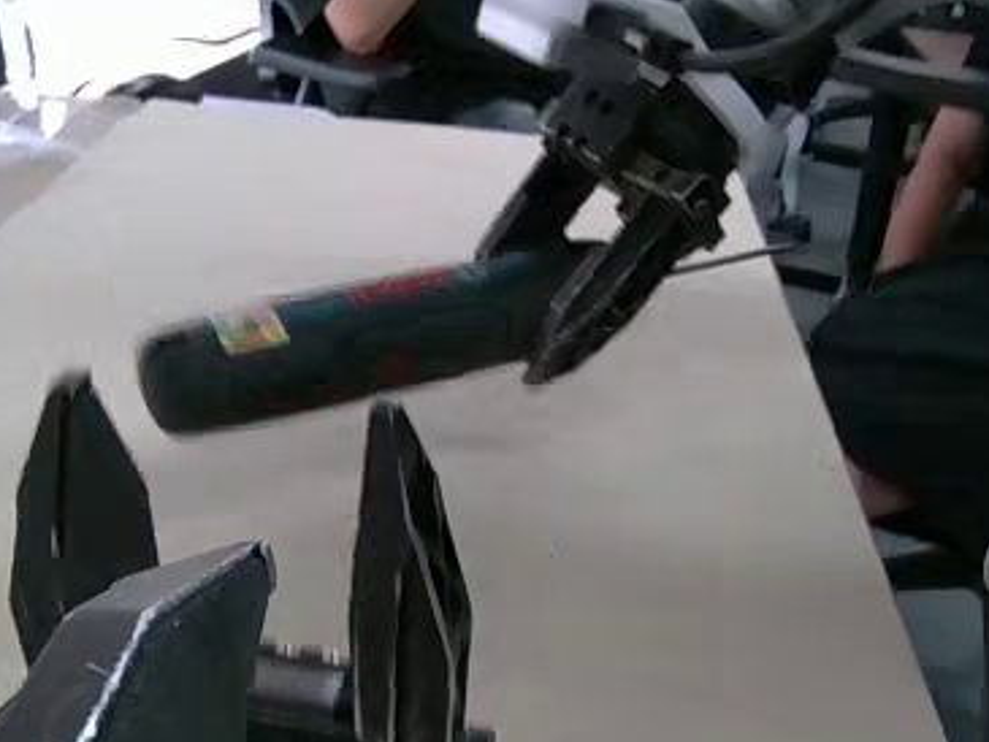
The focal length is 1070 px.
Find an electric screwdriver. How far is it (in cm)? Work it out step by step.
Location: (318, 350)
Endpoints: (142, 389), (554, 295)
Span in pixels = sqrt((554 - 142)^2 + (389 - 295)^2) = 423 px
Actual span ≈ 13.6 cm
Distance = focal length * actual span / span in pixels = 1070 * 13.6 / 423 = 34.4 cm
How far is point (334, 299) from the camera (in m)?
0.337
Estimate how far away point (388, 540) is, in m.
0.159
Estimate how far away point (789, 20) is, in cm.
33.0
